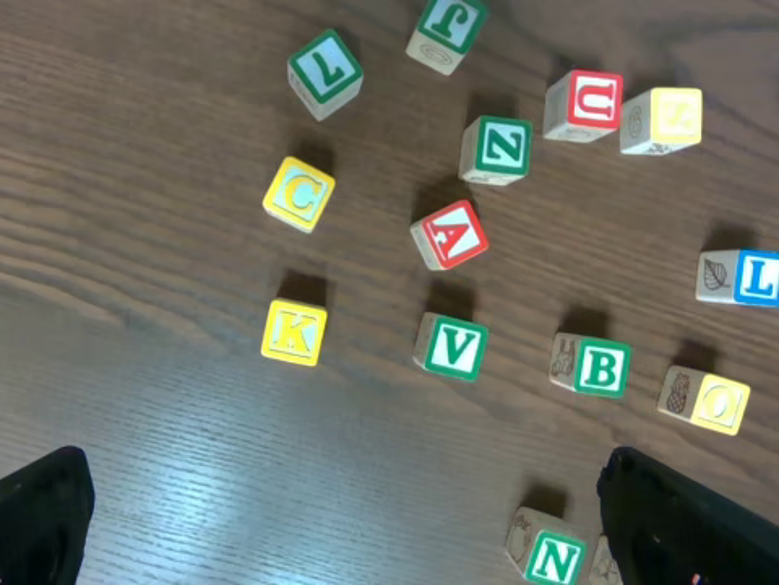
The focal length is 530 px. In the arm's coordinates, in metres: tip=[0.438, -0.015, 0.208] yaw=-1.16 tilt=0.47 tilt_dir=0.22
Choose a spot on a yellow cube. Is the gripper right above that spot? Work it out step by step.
Yellow cube: at (296, 200)
Going straight down, the gripper lands at: (305, 357)
Offset right in the picture ≈ -0.007 m
Offset up in the picture ≈ 0.083 m
Picture right, in the arm's axes = (cos(yaw), sin(yaw)) = (cos(-1.16), sin(-1.16)) = (0.399, -0.917)
Picture up, in the arm's axes = (-sin(yaw), cos(yaw)) = (0.917, 0.399)
Move = offset right × picture right + offset up × picture up = -0.007 × (0.399, -0.917) + 0.083 × (0.917, 0.399) = (0.073, 0.040) m
Goal = tip + move = (0.438, -0.015) + (0.073, 0.040) = (0.511, 0.025) m
Length of the move = √(0.073² + 0.040²) = 0.083 m
Lined up (within 0.02 m)? 0.083 ≥ 0.02, so no
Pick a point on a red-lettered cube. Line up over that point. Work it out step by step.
Red-lettered cube: at (451, 241)
Going straight down, the gripper lands at: (305, 357)
Offset right in the picture ≈ 0.076 m
Offset up in the picture ≈ 0.063 m
Picture right, in the arm's axes = (cos(yaw), sin(yaw)) = (cos(-1.16), sin(-1.16)) = (0.399, -0.917)
Picture up, in the arm's axes = (-sin(yaw), cos(yaw)) = (0.917, 0.399)
Move = offset right × picture right + offset up × picture up = 0.076 × (0.399, -0.917) + 0.063 × (0.917, 0.399) = (0.088, -0.045) m
Goal = tip + move = (0.438, -0.015) + (0.088, -0.045) = (0.526, -0.060) m
Length of the move = √(0.088² + (-0.045)²) = 0.099 m
Lined up already (within 0.02 m)? 0.099 ≥ 0.02, so no
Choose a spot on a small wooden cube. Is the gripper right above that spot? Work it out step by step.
Small wooden cube: at (451, 338)
Going straight down, the gripper lands at: (305, 357)
Offset right in the picture ≈ 0.078 m
Offset up in the picture ≈ 0.011 m
Picture right, in the arm's axes = (cos(yaw), sin(yaw)) = (cos(-1.16), sin(-1.16)) = (0.399, -0.917)
Picture up, in the arm's axes = (-sin(yaw), cos(yaw)) = (0.917, 0.399)
Move = offset right × picture right + offset up × picture up = 0.078 × (0.399, -0.917) + 0.011 × (0.917, 0.399) = (0.041, -0.067) m
Goal = tip + move = (0.438, -0.015) + (0.041, -0.067) = (0.479, -0.082) m
Length of the move = √(0.041² + (-0.067)²) = 0.079 m
Lined up (within 0.02 m)? 0.079 ≥ 0.02, so no
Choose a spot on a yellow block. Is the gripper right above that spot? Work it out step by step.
Yellow block: at (296, 324)
Going straight down, the gripper lands at: (305, 357)
Offset right in the picture ≈ -0.005 m
Offset up in the picture ≈ 0.018 m
Picture right, in the arm's axes = (cos(yaw), sin(yaw)) = (cos(-1.16), sin(-1.16)) = (0.399, -0.917)
Picture up, in the arm's axes = (-sin(yaw), cos(yaw)) = (0.917, 0.399)
Move = offset right × picture right + offset up × picture up = -0.005 × (0.399, -0.917) + 0.018 × (0.917, 0.399) = (0.015, 0.012) m
Goal = tip + move = (0.438, -0.015) + (0.015, 0.012) = (0.453, -0.003) m
Length of the move = √(0.015² + 0.012²) = 0.019 m
Lined up (within 0.02 m)? 0.019 < 0.02, so yes
